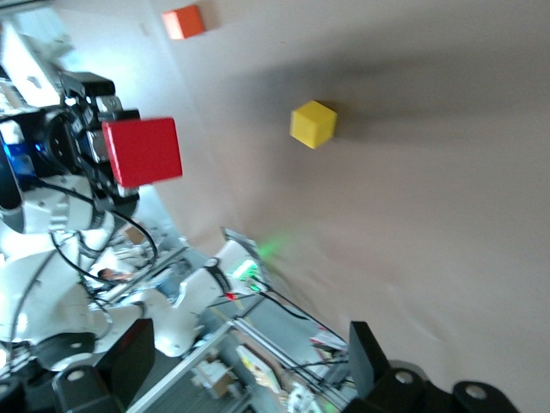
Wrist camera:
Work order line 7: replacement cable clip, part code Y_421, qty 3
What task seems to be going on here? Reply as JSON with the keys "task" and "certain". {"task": "robot arms handling coloured blocks", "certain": false}
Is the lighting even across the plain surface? No, it is uneven, with soft shadows and a faint green glow in one area.
How far into the scene is the point at [446, 158], counting from the camera? No need to be exact. around 0.44 metres
Quick one: the point at [314, 120] or the point at [194, 114], which is farther out from the camera? the point at [194, 114]
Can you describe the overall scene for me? The view looks over a plain, light brownish-grey surface with a few brightly coloured blocks. White robotic arm parts, black cables and metal framing fill the left and lower parts of the picture. Dark gripper parts show along the bottom edge.
Estimate how far from the lens the yellow cube at [314, 125] is. No need to be exact. around 0.51 metres
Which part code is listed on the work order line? Y_421
